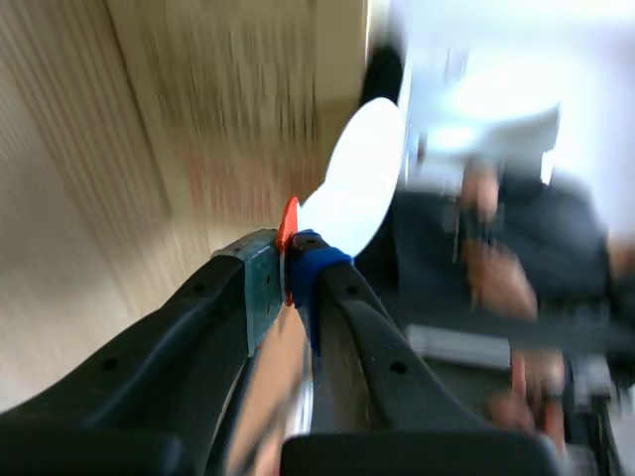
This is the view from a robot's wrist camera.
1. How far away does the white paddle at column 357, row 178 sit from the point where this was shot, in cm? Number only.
17.9
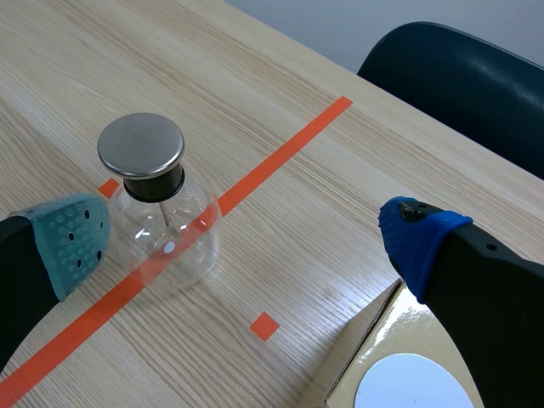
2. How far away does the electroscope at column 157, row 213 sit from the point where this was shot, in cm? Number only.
23.1
